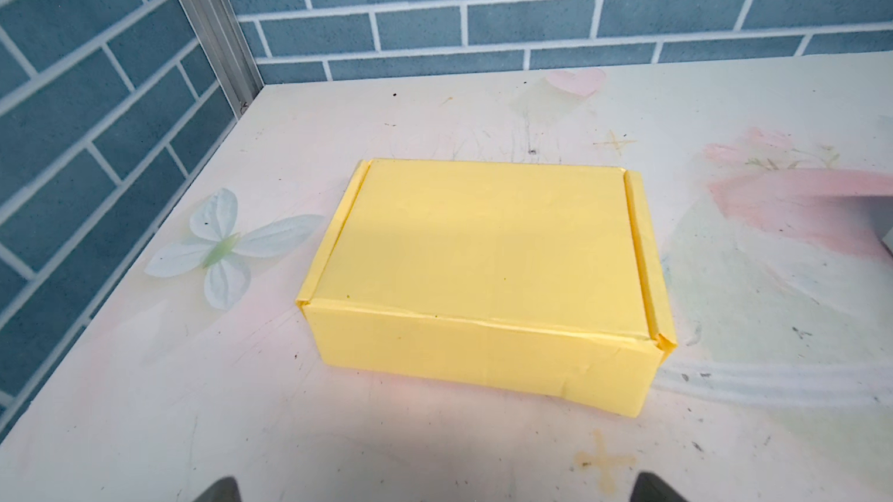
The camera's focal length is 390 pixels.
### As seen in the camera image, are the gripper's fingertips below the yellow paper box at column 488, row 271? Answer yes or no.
Yes.

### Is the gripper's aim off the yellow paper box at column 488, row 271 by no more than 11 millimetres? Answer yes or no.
No

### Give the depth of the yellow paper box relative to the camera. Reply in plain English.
The distance from the camera to the yellow paper box is 175 millimetres.

